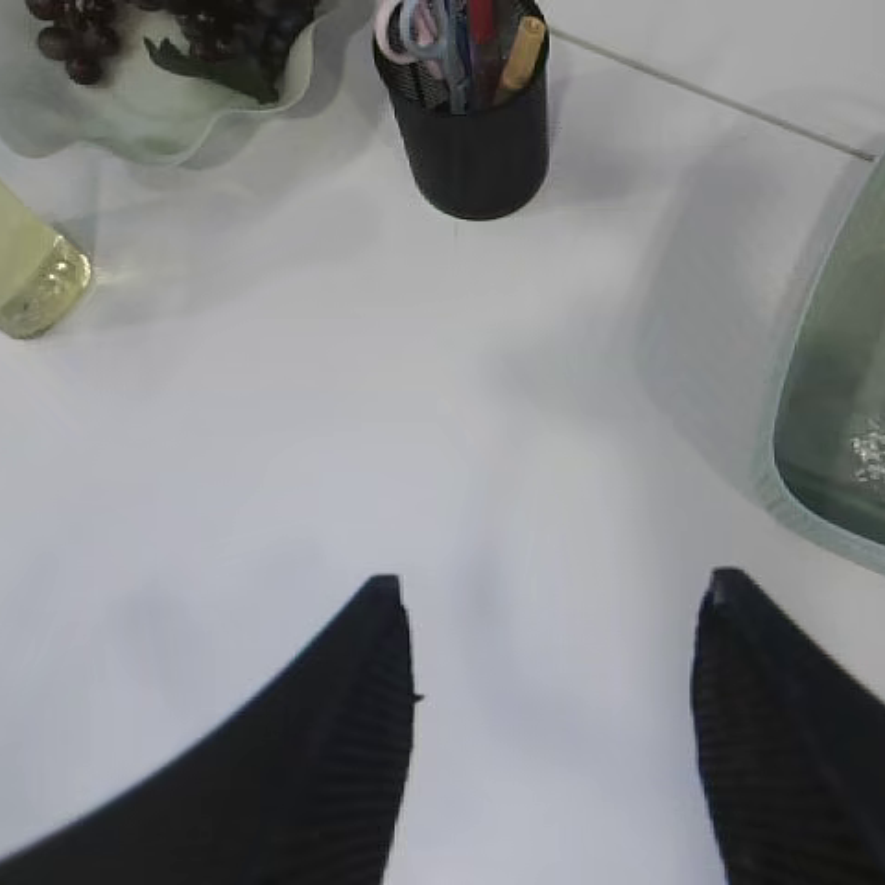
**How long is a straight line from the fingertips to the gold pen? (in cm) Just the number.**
34.1

